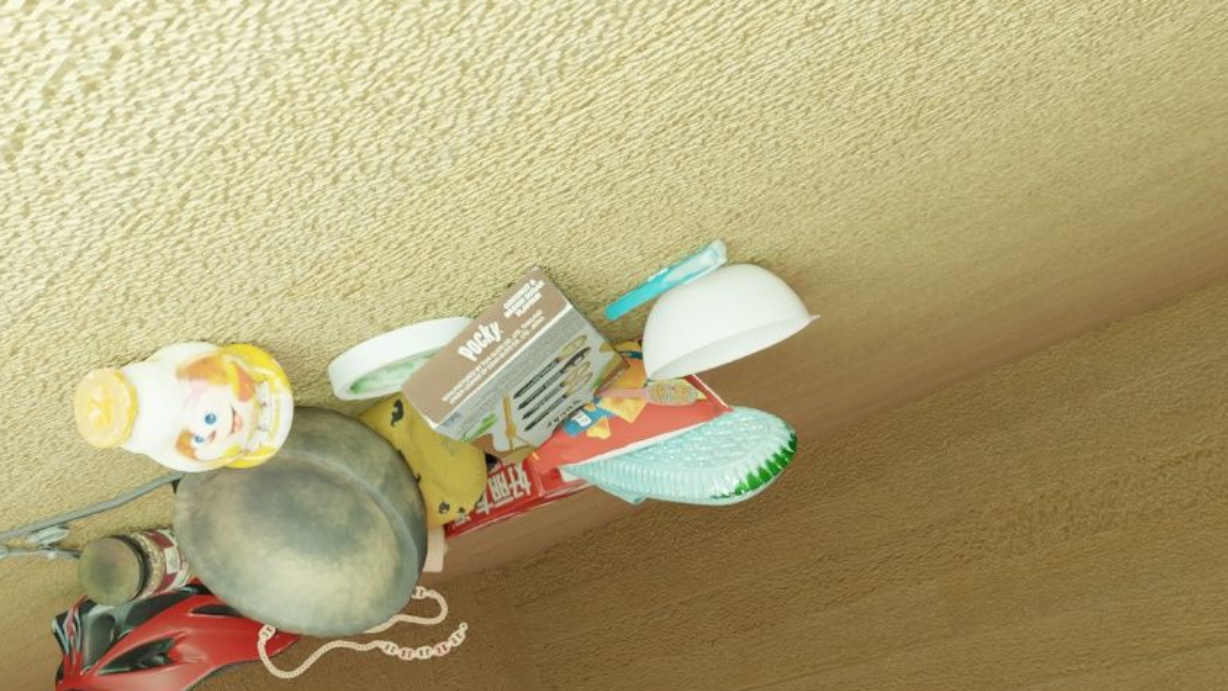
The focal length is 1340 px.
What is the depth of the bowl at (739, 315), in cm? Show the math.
Opposite edges: (642, 359), (796, 292)
Actual size ≈ 11.3 cm
Size in pixels = √((796 − 642)² + (359 − 292)²) = 168 px
Depth = focal length × actual size / size in pixels = 1340 × 11.3 / 168 = 90.1 cm
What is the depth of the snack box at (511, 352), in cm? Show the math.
Opposite edges: (437, 432), (575, 307)
Actual size ≈ 11.3 cm
Size in pixels = √((575 − 437)² + (432 − 307)²) = 186 px
Depth = focal length × actual size / size in pixels = 1340 × 11.3 / 186 = 81.4 cm
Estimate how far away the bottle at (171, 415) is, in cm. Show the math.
Opposite edges: (74, 407), (294, 407)
Actual size ≈ 10.5 cm
Size in pixels = 294 − 74 = 220 px
Depth = focal length × actual size / size in pixels = 1340 × 10.5 / 220 = 64.0 cm
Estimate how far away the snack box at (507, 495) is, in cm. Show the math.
Opposite edges: (445, 536), (586, 483)
Actual size ≈ 14.1 cm
Size in pixels = √((586 − 445)² + (536 − 483)²) = 151 px
Depth = focal length × actual size / size in pixels = 1340 × 14.1 / 151 = 125.1 cm
